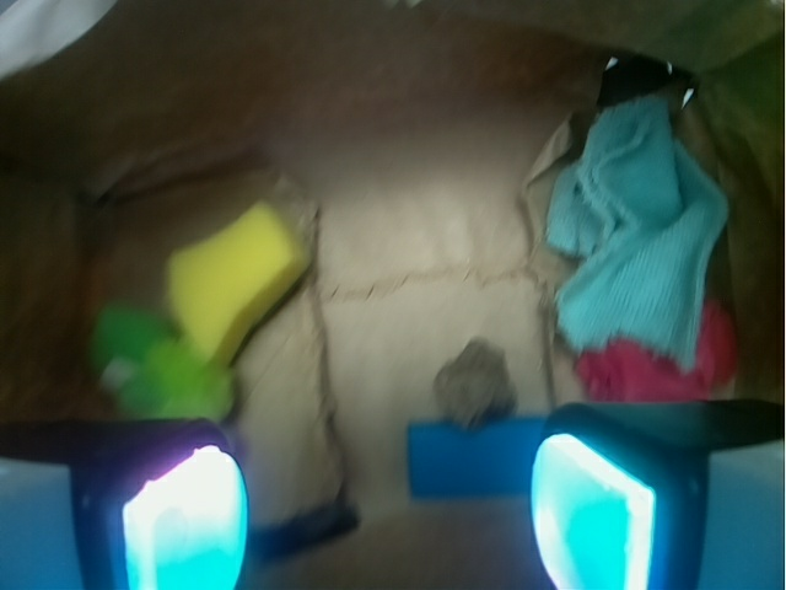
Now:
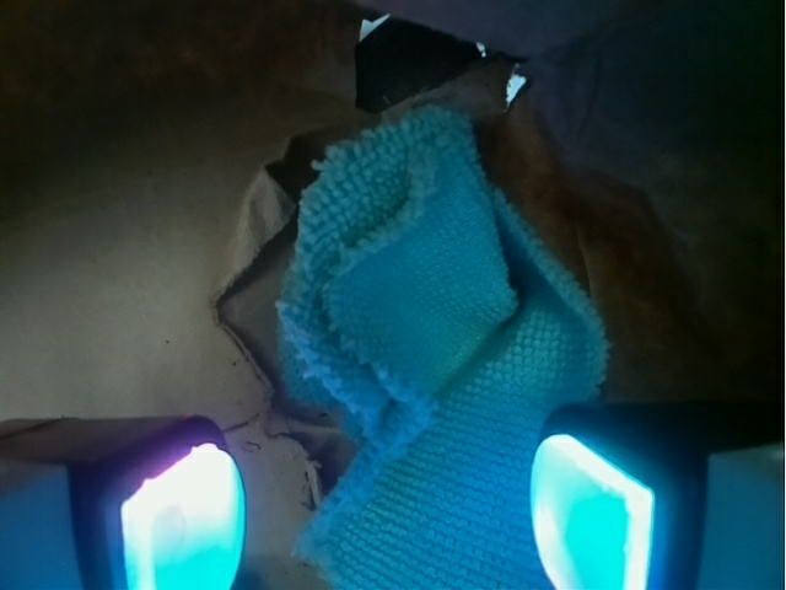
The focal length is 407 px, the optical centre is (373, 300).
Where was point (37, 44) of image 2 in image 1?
[464, 59]
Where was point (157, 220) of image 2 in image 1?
[487, 152]
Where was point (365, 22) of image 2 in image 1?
[610, 61]
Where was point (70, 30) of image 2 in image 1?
[481, 54]
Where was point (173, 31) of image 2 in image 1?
[522, 59]
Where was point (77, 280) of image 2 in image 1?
[445, 176]
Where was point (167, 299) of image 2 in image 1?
[486, 191]
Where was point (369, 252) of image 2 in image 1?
[615, 155]
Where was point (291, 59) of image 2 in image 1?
[569, 76]
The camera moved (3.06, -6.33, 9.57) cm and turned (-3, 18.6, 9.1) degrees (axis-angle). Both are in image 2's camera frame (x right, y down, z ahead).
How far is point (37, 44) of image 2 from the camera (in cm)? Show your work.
Same point in image 1: (464, 59)
Lens distortion: too large to triangulate
Depth by eye ≈ 6.7 cm
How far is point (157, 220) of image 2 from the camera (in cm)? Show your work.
Same point in image 1: (487, 152)
Lens distortion: small
Without the rotation = (487, 152) rotated by (3, -18.6, -9.1) degrees = (327, 126)
Parallax in x = 327 - 157 = 170 px
Pixels from centre = 327 - 373 = -46 px
Depth = (focal length × move right - pixels from centre × move ahead) / parallax = (407 × 3.06 - (-46) × 9.57) / 170 = (1245.42 - (-440.22)) / 170 = 1685.64 / 170 = 9.9 cm
